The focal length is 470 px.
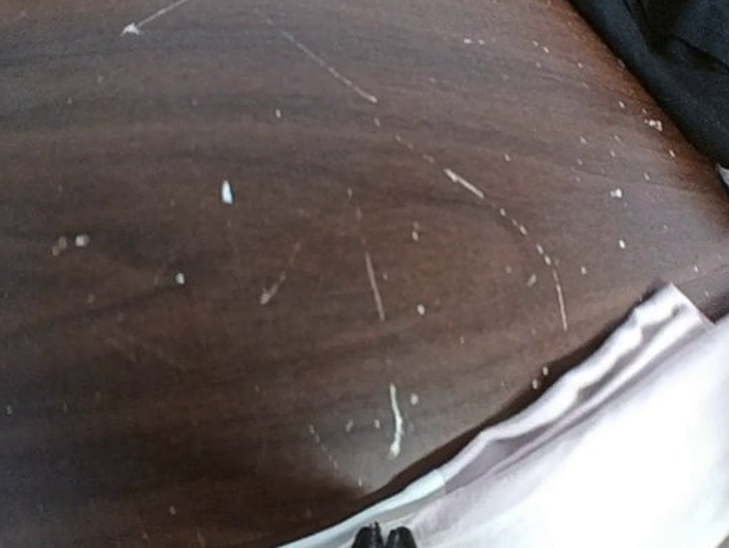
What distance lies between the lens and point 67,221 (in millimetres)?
88

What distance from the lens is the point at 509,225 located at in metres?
0.122

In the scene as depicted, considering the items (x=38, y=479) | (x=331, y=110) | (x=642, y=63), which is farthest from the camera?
(x=642, y=63)

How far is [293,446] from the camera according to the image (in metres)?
0.093

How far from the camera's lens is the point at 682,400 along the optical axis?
12.8cm

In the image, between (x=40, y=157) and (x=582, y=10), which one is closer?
(x=40, y=157)

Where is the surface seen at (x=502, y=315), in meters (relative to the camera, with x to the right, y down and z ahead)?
(0.035, 0.010, 0.116)

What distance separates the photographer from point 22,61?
90 mm

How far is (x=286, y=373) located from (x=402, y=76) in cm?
8.4

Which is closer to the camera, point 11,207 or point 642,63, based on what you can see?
point 11,207

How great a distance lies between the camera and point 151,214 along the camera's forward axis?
94mm

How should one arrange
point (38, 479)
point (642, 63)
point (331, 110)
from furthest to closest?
1. point (642, 63)
2. point (331, 110)
3. point (38, 479)

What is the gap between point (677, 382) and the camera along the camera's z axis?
0.128 meters

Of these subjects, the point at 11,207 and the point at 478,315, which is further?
the point at 478,315

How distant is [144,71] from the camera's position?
0.100 metres

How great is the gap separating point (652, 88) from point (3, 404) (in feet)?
0.768

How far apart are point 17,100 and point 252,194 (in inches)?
2.64

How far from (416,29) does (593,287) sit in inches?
3.69

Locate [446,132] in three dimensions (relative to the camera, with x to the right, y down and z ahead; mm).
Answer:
(22, -39, 122)

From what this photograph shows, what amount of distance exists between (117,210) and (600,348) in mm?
132

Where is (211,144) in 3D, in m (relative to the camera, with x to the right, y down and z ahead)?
(-0.035, -0.030, 0.101)

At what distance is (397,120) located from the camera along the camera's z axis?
4.64 inches

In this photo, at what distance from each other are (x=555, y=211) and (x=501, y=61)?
0.052 m
